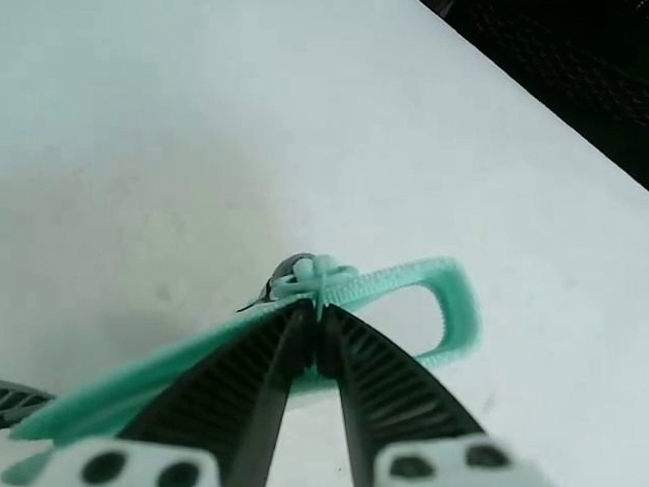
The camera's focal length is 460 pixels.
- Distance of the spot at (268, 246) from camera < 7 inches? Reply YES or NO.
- NO
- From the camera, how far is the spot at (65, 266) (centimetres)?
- 28.1 centimetres
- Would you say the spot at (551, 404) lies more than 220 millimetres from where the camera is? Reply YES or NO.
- YES
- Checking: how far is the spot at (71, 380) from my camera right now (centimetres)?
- 27.6 centimetres
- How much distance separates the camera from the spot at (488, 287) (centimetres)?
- 31.6 centimetres
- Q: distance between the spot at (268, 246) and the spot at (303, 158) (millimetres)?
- 63 millimetres
